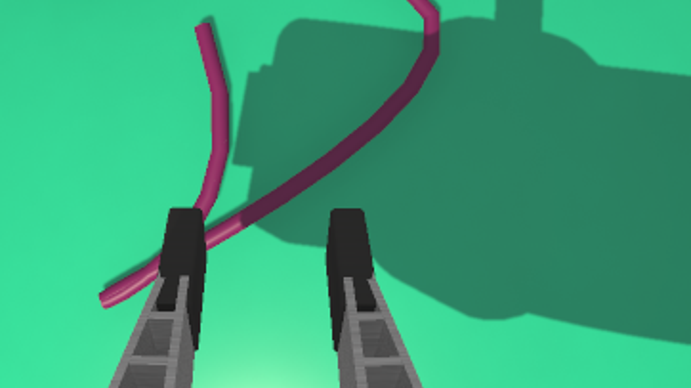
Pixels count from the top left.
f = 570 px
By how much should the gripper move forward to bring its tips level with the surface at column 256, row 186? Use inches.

The surface at column 256, row 186 is 2.1 inches ahead.

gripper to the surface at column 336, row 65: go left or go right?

right

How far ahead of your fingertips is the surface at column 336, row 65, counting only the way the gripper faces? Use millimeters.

I'd say 78 millimeters.

